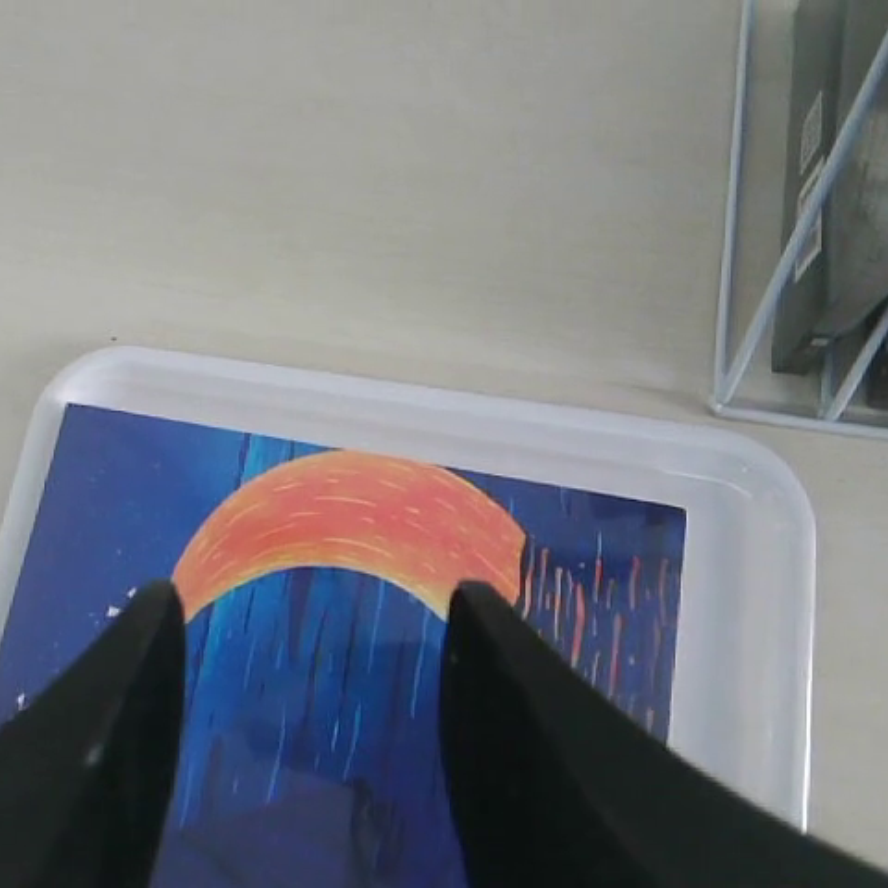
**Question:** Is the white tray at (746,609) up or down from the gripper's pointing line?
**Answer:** down

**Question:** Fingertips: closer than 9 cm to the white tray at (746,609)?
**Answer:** no

